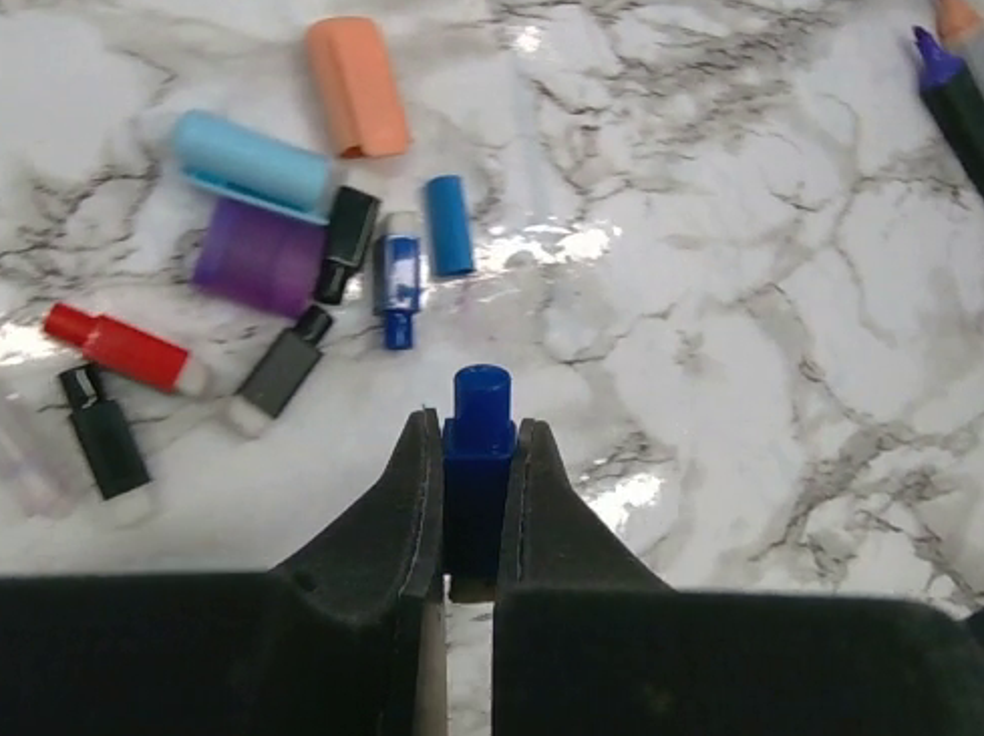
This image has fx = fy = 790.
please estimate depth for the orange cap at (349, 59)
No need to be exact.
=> Seen from the camera, the orange cap at (349, 59) lies at a depth of 23 centimeters.
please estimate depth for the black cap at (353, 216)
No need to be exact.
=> Seen from the camera, the black cap at (353, 216) lies at a depth of 23 centimeters.
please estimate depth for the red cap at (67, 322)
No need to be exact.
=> Seen from the camera, the red cap at (67, 322) lies at a depth of 19 centimeters.
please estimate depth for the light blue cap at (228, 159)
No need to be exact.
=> Seen from the camera, the light blue cap at (228, 159) lies at a depth of 21 centimeters.
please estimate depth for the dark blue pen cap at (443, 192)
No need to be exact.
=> Seen from the camera, the dark blue pen cap at (443, 192) lies at a depth of 24 centimeters.
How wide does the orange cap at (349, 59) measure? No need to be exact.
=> The span of the orange cap at (349, 59) from edge to edge is 2 centimeters.
